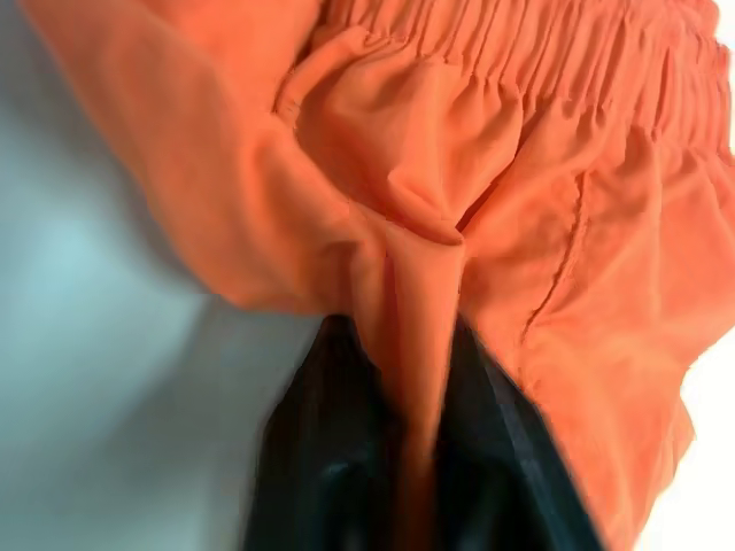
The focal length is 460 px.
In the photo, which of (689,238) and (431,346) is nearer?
(431,346)

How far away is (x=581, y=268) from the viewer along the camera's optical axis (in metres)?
0.108

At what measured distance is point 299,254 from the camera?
7.2cm

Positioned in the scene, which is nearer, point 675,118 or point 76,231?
point 76,231

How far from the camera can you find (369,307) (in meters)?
0.066

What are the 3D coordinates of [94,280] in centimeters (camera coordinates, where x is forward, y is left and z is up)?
(7.7, 4.6, -0.1)

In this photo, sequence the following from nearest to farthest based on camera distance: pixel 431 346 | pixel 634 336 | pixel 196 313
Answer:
pixel 431 346
pixel 196 313
pixel 634 336

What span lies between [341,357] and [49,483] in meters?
0.056

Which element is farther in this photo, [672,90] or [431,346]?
[672,90]

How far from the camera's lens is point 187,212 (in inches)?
2.71

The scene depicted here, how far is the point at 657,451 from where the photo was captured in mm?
130

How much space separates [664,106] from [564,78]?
1.77 inches

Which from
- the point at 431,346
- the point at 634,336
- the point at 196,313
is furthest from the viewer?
the point at 634,336

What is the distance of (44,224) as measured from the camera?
7.3cm

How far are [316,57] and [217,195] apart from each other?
0.036 metres

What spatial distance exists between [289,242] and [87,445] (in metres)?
0.051

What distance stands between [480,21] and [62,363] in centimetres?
10.5

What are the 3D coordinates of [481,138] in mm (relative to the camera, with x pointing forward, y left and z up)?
(99, -26, 30)

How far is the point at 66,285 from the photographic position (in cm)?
7.5

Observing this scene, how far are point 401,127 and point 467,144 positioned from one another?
0.022 m

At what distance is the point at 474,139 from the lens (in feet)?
0.323

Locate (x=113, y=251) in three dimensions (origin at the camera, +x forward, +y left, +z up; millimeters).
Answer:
(78, 43, 4)

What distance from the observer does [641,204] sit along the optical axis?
0.374 feet
